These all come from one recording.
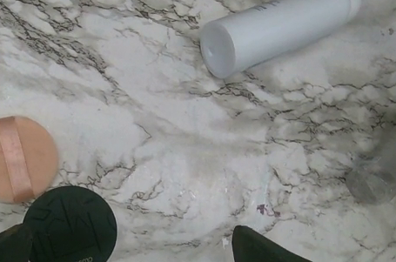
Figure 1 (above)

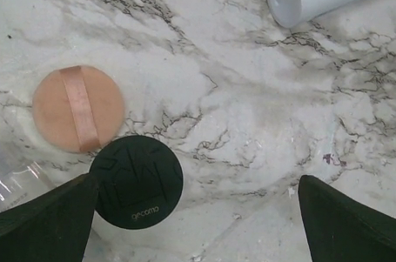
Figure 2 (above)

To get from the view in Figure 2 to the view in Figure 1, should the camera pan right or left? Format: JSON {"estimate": "right"}
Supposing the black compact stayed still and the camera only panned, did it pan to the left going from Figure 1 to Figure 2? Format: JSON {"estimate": "yes"}
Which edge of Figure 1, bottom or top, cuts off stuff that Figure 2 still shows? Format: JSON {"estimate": "bottom"}
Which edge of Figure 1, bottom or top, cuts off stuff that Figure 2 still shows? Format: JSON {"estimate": "bottom"}
